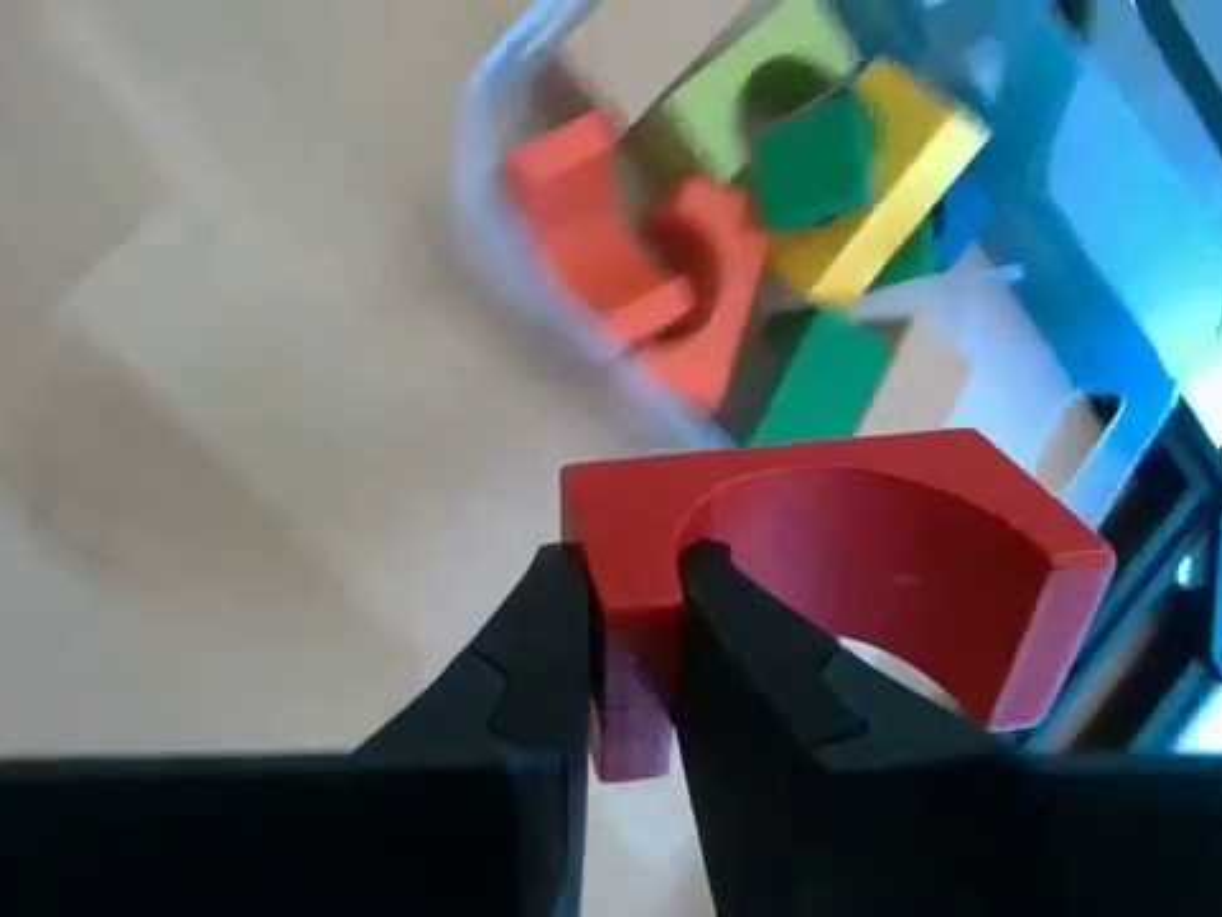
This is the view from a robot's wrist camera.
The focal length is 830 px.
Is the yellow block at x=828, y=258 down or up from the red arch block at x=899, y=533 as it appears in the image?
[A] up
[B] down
A
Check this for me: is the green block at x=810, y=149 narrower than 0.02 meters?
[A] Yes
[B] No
B
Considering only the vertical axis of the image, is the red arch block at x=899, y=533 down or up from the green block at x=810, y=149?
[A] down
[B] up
A
